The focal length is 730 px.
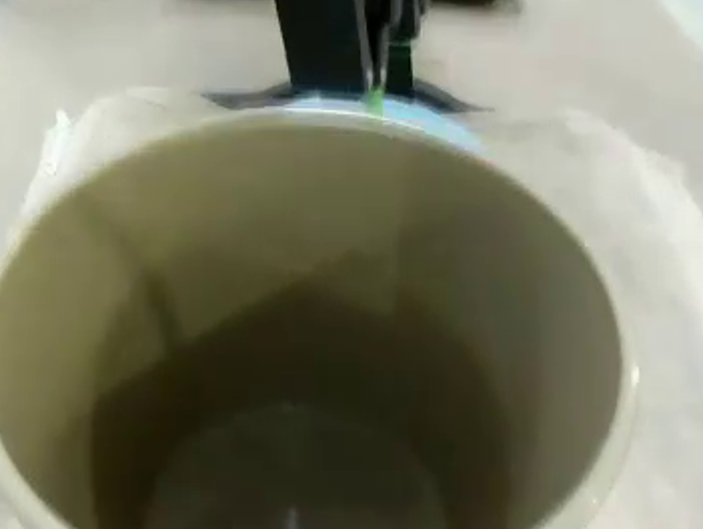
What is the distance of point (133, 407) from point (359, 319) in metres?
0.046

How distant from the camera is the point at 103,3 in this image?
54.0cm

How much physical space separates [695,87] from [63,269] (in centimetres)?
51.9

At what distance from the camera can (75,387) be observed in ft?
0.344

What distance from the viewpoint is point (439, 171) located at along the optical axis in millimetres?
113

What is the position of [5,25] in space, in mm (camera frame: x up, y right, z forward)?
(199, -270, 515)

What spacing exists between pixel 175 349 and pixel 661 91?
462mm

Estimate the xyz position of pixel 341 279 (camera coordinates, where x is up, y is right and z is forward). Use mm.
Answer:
(-3, -2, 133)

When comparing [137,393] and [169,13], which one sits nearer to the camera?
[137,393]

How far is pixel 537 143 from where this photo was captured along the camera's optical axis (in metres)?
0.380

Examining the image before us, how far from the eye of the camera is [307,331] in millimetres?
142

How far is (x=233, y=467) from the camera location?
15.7cm

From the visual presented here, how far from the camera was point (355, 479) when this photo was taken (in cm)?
16.4

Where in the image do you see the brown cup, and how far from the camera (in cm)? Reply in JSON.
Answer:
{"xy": [307, 403], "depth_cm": 15.5}

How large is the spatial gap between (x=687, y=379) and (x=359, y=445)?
18.0 centimetres

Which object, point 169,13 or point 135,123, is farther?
point 169,13

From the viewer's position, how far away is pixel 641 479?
245 millimetres

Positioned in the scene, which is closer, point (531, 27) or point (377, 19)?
point (377, 19)
